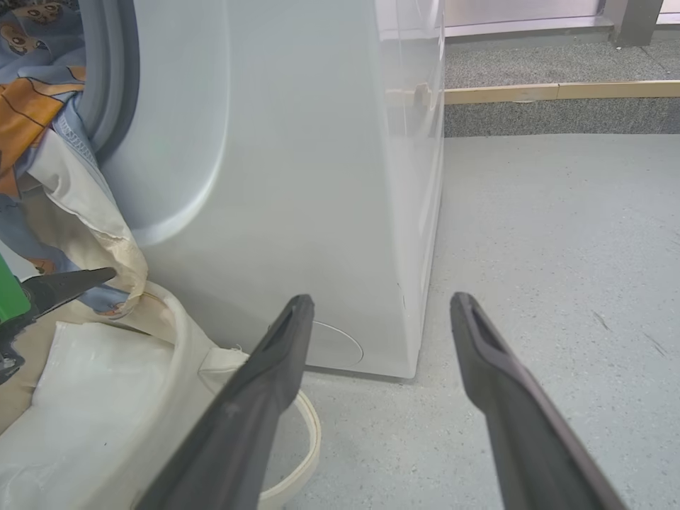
The offset in depth of the wooden strip at (639,90) relative to the clothes at (1,120) is 0.391 metres.
Along the camera's viewing axis, the white washing machine at (299,177) is 0.223 metres out.
The distance of the cream basket at (178,333) from the clothes at (1,120) is about 0.189 metres.
From the viewpoint of this photo, the point at (621,185) is 0.608 metres away.
From the viewpoint of this photo, the point at (180,373) is 0.270 metres away.
